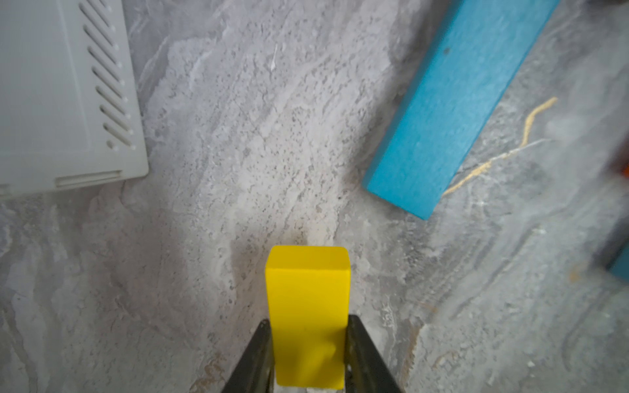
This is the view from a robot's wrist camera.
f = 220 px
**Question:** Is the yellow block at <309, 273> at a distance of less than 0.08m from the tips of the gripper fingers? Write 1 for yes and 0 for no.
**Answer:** 1

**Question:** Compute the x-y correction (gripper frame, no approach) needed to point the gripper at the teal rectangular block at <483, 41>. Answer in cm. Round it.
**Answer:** right 6, then up 10

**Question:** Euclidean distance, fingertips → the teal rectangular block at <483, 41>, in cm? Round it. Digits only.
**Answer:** 12

